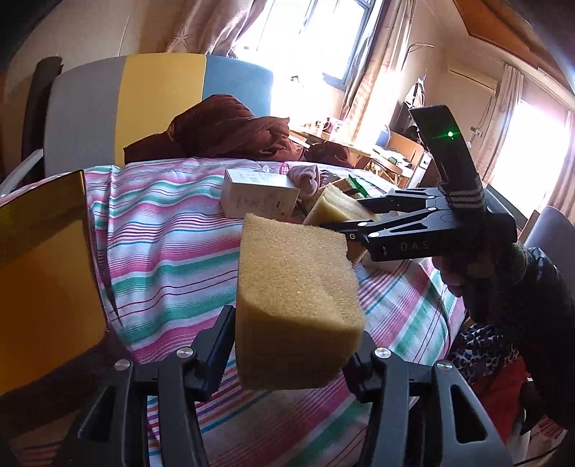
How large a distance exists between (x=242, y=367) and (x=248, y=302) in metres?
0.035

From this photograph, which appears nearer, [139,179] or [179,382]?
[179,382]

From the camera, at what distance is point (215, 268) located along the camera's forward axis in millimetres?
203

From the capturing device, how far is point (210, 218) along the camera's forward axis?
0.879ft

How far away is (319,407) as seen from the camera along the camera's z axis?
0.408 ft

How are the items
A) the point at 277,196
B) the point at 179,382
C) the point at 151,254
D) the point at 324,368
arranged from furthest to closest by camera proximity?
the point at 277,196
the point at 151,254
the point at 324,368
the point at 179,382

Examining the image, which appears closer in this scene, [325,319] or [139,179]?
[325,319]

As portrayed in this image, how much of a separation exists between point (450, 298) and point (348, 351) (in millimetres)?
308

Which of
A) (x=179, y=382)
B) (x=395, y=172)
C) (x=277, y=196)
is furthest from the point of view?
(x=395, y=172)

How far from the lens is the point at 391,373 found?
0.063 metres

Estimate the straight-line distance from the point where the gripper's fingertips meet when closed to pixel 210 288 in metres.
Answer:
0.080

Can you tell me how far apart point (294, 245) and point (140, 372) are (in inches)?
3.48

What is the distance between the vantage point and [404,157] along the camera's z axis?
1.778 metres

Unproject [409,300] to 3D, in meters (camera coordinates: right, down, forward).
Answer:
(0.159, 0.062, 0.239)

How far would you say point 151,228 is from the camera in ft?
0.710

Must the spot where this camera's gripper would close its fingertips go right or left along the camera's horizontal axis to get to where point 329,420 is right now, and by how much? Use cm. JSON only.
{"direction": "right", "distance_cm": 3.2}

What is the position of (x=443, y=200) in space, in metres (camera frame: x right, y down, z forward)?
(0.141, -0.045, 0.153)

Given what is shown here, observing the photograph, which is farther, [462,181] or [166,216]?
[166,216]

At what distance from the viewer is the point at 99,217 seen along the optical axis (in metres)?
0.212

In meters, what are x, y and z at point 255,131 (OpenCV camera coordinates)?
(-0.059, -0.259, 0.426)

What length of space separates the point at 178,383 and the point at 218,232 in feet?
0.675

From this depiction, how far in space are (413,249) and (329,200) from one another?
9.6 cm

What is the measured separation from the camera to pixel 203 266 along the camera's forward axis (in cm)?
20.0

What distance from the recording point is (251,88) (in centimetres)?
85.4

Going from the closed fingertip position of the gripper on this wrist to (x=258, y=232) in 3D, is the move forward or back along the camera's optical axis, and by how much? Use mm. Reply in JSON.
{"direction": "back", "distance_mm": 26}

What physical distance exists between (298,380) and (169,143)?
52.7 centimetres

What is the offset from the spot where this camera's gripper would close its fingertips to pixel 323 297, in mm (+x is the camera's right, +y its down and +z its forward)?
(15, -17, -50)
